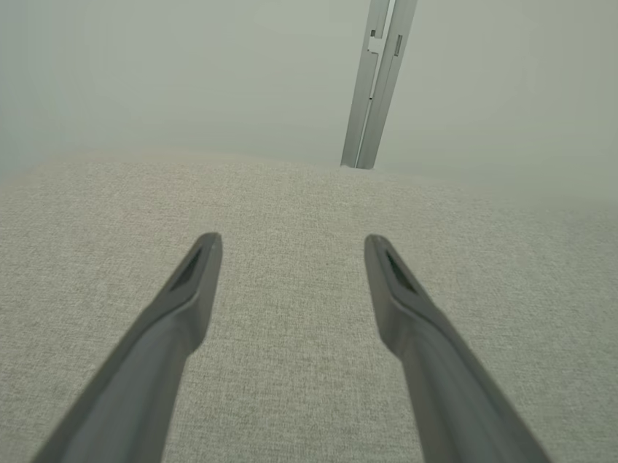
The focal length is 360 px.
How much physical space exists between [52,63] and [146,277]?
2.201 ft

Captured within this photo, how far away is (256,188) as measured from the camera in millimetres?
364

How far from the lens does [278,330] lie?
0.728 feet

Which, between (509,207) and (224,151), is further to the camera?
(224,151)

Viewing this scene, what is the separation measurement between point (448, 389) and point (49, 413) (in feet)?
0.64

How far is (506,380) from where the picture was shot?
8.55 inches

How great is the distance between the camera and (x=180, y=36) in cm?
63.1

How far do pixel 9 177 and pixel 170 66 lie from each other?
15.68 inches

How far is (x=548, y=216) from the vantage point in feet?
1.31

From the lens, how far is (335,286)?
259 mm

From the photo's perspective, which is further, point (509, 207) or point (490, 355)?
point (509, 207)

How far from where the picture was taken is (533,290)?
285mm

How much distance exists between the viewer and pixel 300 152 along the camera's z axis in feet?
2.49

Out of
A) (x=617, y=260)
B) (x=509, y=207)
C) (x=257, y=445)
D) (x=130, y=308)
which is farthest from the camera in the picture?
(x=509, y=207)

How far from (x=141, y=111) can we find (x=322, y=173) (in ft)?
1.61

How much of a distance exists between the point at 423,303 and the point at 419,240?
0.25 meters

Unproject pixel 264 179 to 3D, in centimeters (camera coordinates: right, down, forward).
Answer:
(-5.0, -5.7, 38.8)

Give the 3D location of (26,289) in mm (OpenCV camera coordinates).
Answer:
(-189, 39, 221)

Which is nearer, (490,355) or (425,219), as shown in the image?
(490,355)

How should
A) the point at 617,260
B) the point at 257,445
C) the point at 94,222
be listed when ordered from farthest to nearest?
the point at 617,260 → the point at 94,222 → the point at 257,445

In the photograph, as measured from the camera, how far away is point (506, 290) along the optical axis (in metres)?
0.28

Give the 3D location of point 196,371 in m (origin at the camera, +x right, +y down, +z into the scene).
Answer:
(-0.062, 0.078, 0.193)

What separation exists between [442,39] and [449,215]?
17.17 inches
